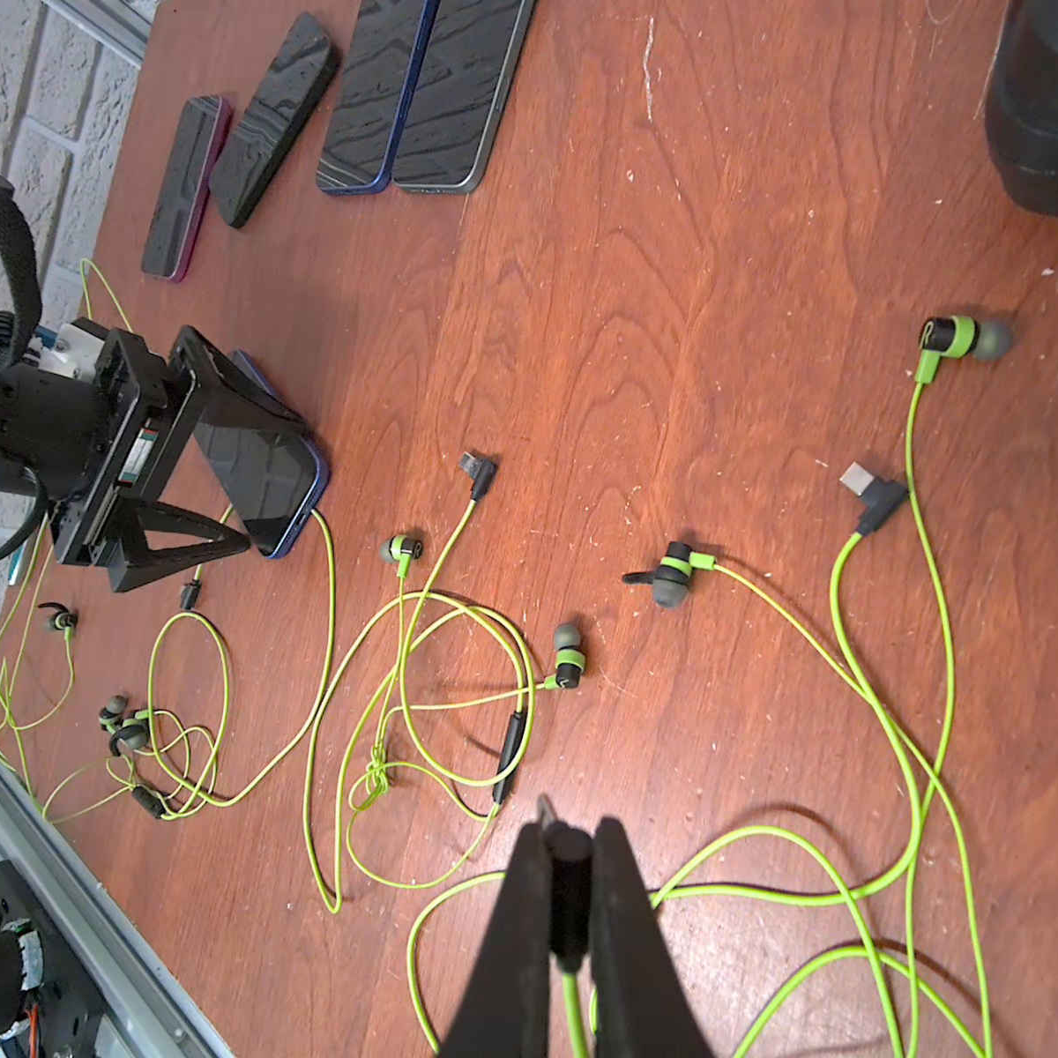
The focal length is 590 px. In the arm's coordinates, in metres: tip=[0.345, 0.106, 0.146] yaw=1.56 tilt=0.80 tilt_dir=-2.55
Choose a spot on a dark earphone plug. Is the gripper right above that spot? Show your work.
Dark earphone plug: at (569, 880)
Going straight down, the gripper lands at: (578, 858)
Error right in the image ≈ 0.007 m
Error up in the image ≈ 0.002 m
Image right, in the arm's axes = (cos(yaw), sin(yaw)) = (cos(1.56), sin(1.56)) = (0.011, 1.000)
Image up, in the arm's axes = (-sin(yaw), cos(yaw)) = (-1.000, 0.011)
Move = error right * image right + error up * image up = 0.007 * (0.011, 1.000) + 0.002 * (-1.000, 0.011) = (-0.002, 0.007) m
Target = tip + move = (0.345, 0.106) + (-0.002, 0.007) = (0.343, 0.113) m
Length of the move = sqrt((-0.002)^2 + 0.007^2) = 0.007 m
Lined up (within 0.02 m)? 0.007 < 0.02, so yes
